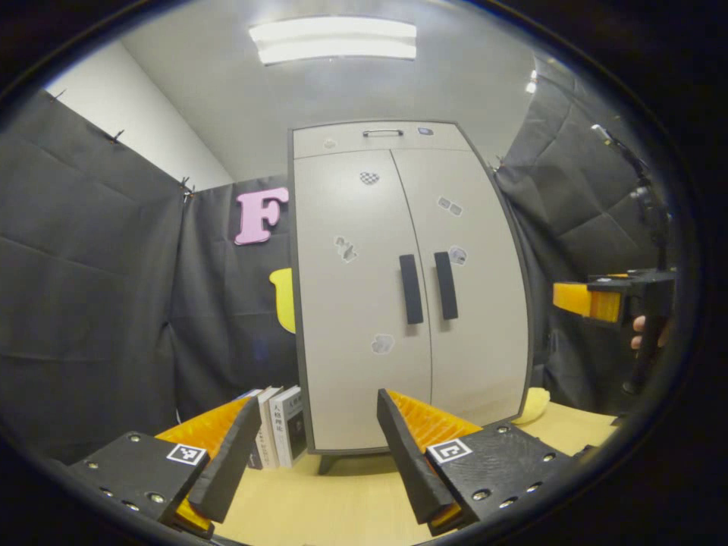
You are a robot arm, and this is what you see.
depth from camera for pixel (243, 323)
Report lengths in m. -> ~0.978 metres
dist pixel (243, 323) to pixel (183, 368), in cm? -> ~43.0 centimetres
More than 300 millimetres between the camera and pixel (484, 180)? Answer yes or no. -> Yes
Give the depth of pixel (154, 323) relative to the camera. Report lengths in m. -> ~0.739 metres
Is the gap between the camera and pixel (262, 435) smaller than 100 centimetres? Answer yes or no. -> Yes
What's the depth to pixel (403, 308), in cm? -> ~49.5 centimetres
